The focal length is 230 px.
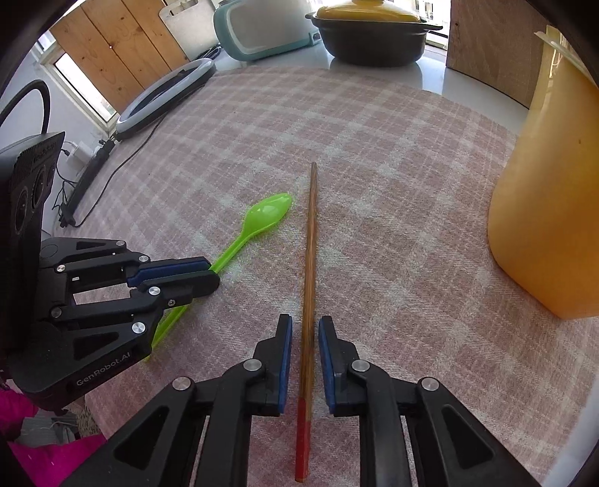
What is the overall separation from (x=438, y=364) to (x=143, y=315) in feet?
0.53

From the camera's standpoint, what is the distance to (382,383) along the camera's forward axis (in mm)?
66

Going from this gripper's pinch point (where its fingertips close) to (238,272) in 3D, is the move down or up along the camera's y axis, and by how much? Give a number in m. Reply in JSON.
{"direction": "up", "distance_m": 0.028}

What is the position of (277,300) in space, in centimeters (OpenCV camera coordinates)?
(-1.5, 2.5, 14.0)

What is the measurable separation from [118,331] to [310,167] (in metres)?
0.17

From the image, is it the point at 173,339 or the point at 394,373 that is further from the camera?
the point at 173,339

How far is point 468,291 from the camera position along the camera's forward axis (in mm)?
113

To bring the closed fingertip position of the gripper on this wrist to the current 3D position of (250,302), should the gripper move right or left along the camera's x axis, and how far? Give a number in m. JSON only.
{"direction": "left", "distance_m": 0.034}

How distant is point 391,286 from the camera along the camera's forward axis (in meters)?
0.13

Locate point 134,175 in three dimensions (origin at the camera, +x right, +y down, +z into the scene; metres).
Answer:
(-0.237, -0.120, 0.246)

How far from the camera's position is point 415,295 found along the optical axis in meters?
0.12

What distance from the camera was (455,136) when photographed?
5.95 inches

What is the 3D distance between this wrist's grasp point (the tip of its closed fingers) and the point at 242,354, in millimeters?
44

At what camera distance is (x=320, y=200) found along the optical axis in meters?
0.16

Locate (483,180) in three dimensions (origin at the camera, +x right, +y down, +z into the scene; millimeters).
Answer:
(145, -64, 133)

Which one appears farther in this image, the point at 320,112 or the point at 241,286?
the point at 320,112

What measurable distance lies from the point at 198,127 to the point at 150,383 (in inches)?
11.35

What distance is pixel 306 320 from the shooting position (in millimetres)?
129

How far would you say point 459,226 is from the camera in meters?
0.13

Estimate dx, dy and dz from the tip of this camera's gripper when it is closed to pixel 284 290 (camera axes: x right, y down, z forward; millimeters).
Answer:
(-12, -18, 12)

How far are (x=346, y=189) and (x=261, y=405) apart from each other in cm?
14.1

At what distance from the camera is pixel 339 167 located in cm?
16.3

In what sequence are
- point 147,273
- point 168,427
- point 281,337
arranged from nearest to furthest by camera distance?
point 168,427 < point 281,337 < point 147,273

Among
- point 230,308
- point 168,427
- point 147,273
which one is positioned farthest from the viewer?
point 230,308

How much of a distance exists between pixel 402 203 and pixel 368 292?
0.07 metres

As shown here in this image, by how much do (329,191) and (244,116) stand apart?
6.09 inches

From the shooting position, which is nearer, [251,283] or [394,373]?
[394,373]
